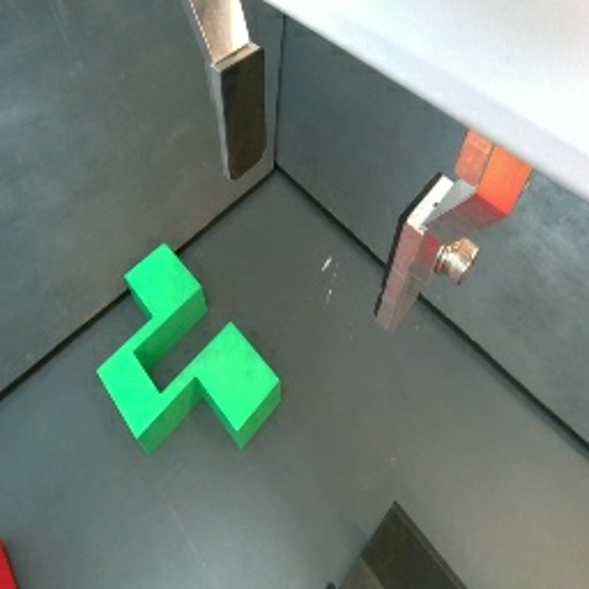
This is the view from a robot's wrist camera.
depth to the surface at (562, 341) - 29.0 cm
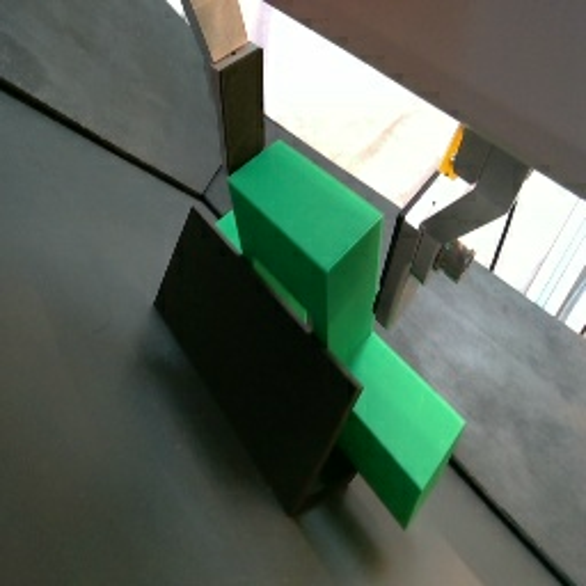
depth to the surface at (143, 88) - 46.1 cm
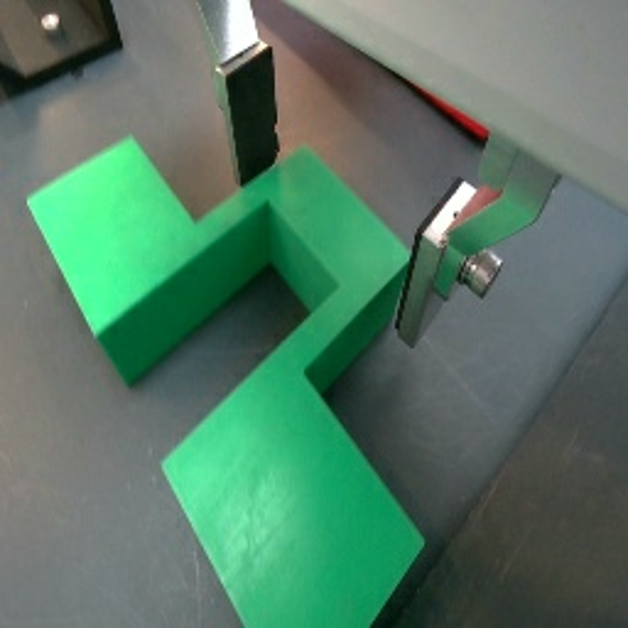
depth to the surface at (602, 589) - 9.1 cm
